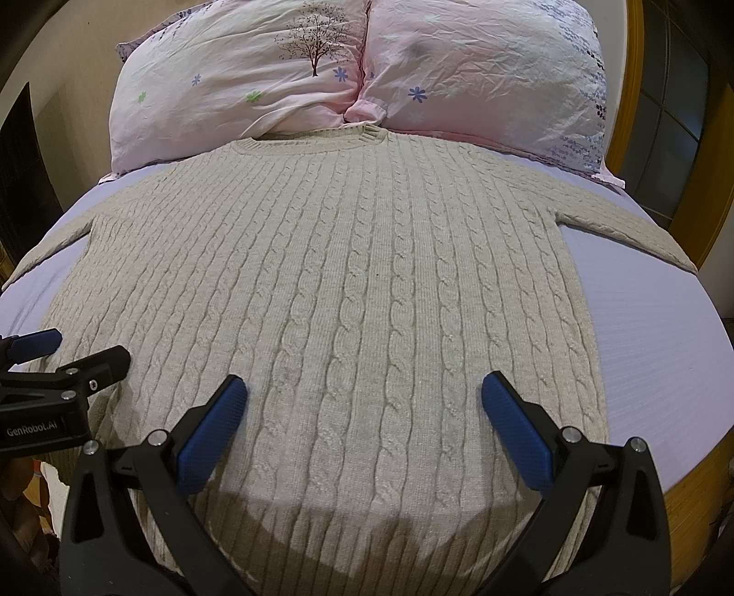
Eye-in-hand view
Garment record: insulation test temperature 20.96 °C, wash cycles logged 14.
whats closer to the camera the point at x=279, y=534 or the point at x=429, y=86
The point at x=279, y=534

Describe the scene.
A beige cable-knit sweater is laid out flat on a bed with a pale lavender sheet, with two printed pillows behind it. Black gripper parts with blue pads reach in from the bottom and left edges. Brown wooden framing is visible at the right.

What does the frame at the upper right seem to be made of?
It seems to be made of wood.

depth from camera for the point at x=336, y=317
~13.3 centimetres

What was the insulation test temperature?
20.96 °C

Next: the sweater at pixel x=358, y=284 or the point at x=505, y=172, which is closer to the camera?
The sweater at pixel x=358, y=284

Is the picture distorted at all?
Yes, it has a wide-angle, fisheye-like look with dark corners.

